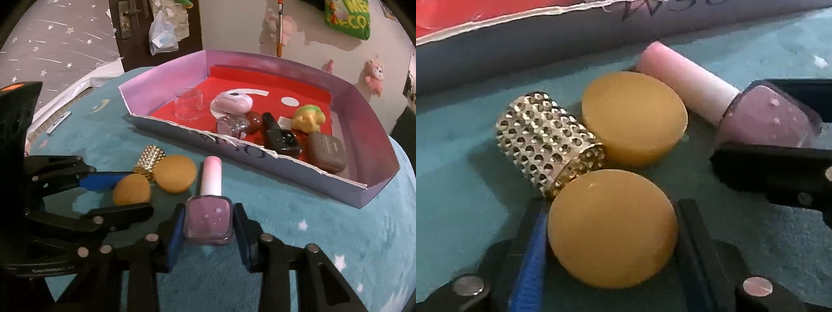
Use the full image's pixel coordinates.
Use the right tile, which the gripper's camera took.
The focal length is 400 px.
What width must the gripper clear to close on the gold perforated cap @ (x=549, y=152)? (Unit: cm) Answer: 3.3 cm
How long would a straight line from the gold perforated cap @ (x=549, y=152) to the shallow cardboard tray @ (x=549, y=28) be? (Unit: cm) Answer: 4.7 cm
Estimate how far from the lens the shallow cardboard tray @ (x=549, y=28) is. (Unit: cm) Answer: 14.0 cm
